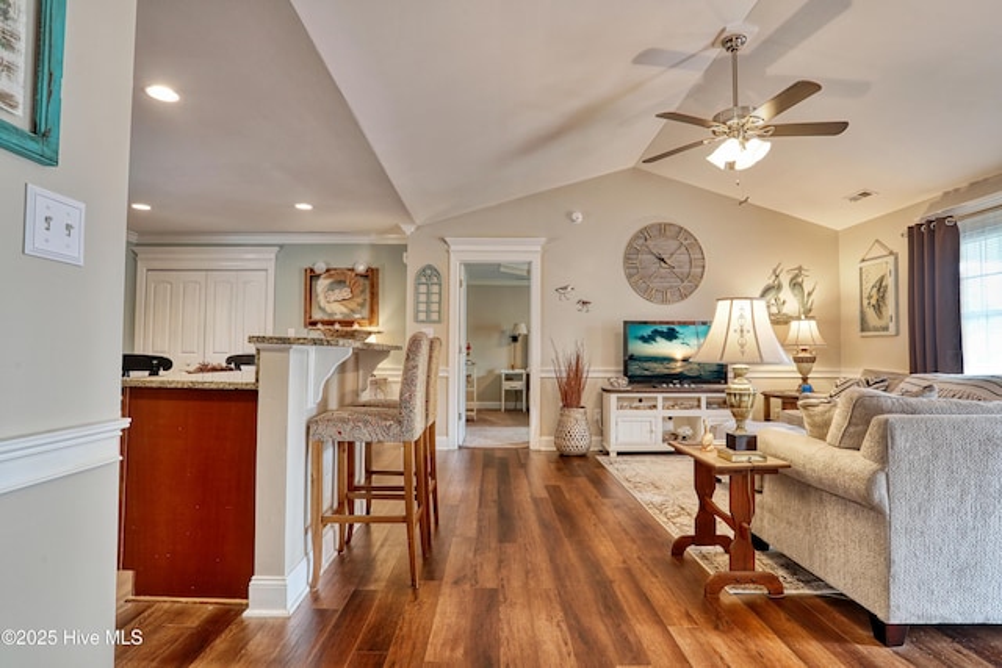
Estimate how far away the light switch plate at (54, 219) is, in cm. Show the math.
Opposite edges: (26, 184), (82, 265)
Actual span ≈ 16.6 cm
Apparent span = √((82 − 26)² + (265 − 184)²) = 98 px
Focal length ≈ 490 px
Distance from the camera = focal length × actual span / apparent span = 490 × 16.6 / 98 = 83.0 cm
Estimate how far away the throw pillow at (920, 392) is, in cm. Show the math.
Opposite edges: (898, 392), (938, 392)
Actual span ≈ 17.9 cm
Apparent span = 938 − 898 = 40 px
Distance from the camera = focal length × actual span / apparent span = 490 × 17.9 / 40 = 219.3 cm
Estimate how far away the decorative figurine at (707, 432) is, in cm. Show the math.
Opposite edges: (706, 418), (706, 451)
Actual span ≈ 16.0 cm
Apparent span = 451 − 418 = 33 px
Distance from the camera = focal length × actual span / apparent span = 490 × 16.0 / 33 = 237.6 cm
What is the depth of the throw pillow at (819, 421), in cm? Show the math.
Opposite edges: (818, 398), (818, 439)
Actual span ≈ 18.5 cm
Apparent span = 439 − 398 = 41 px
Distance from the camera = focal length × actual span / apparent span = 490 × 18.5 / 41 = 221.1 cm
